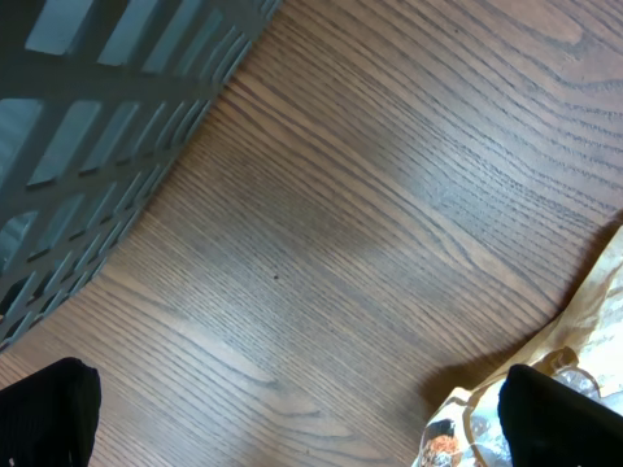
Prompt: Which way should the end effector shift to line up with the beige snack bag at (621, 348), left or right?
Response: Right!

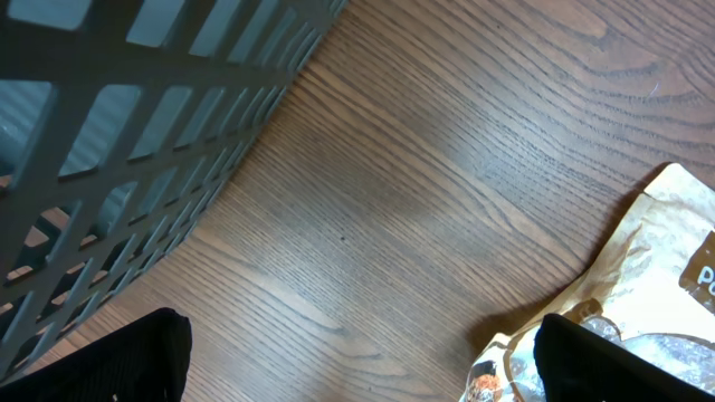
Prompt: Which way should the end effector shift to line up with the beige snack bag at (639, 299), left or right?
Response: Right!

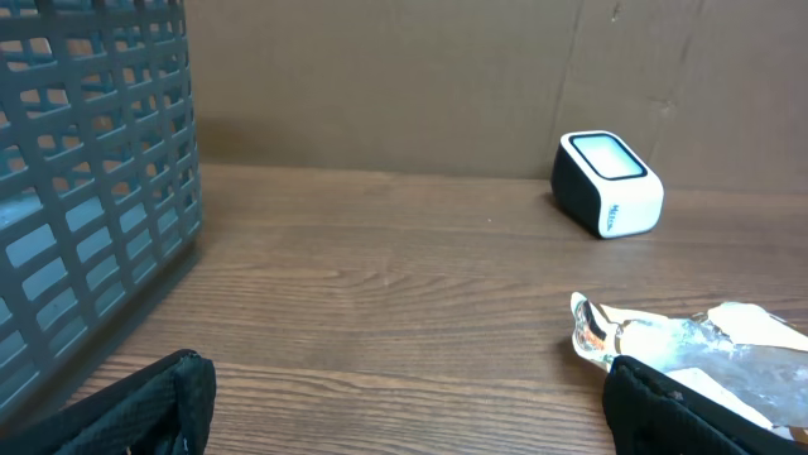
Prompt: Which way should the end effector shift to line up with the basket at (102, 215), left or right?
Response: Left!

